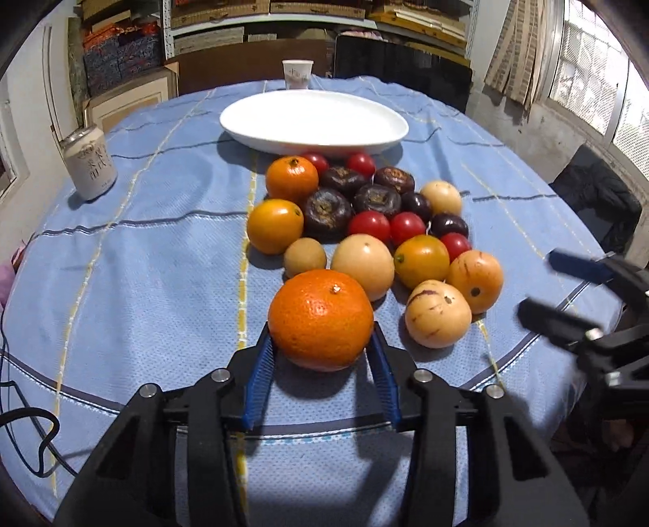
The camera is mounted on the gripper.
Identify whichever of point (422, 140) and point (310, 249) lies farther from the camera.
Answer: point (422, 140)
How far away from the viewer does point (128, 214) sit?
Answer: That's 19.5 centimeters.
Estimate depth: point (235, 320).
Answer: Somewhere near 14.1 centimeters.
Which is farther from the spot the photo was taken from, point (430, 112) or point (406, 165)?
Answer: Point (430, 112) is the farther one.
depth from camera for point (138, 244)
Answer: That's 17.1 centimeters.
